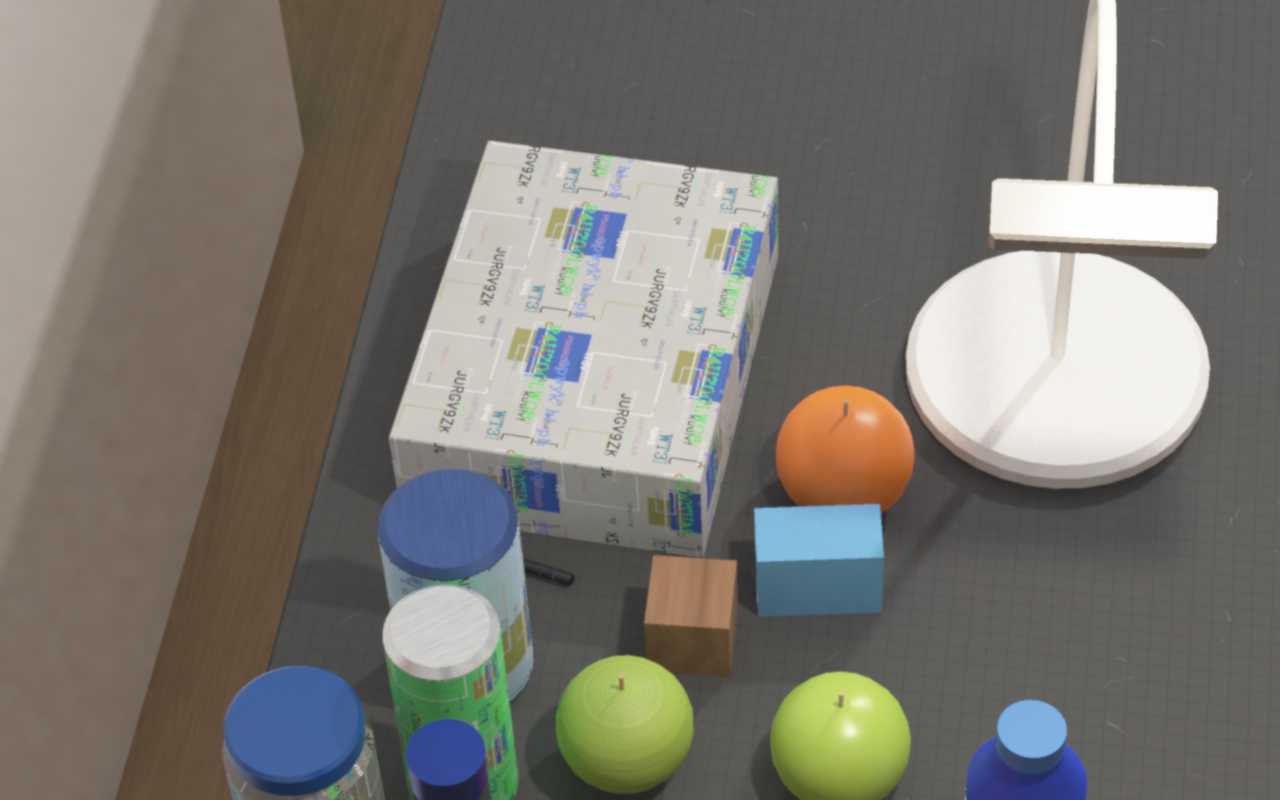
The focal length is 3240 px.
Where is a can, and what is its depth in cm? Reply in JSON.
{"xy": [452, 673], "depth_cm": 144.7}
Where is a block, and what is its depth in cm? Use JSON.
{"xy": [819, 560], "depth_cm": 158.7}
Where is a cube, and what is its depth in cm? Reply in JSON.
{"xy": [692, 615], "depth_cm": 157.4}
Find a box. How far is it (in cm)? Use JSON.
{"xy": [594, 342], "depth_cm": 165.8}
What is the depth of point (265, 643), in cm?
273.7
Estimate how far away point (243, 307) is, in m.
2.92
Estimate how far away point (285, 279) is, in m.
3.00
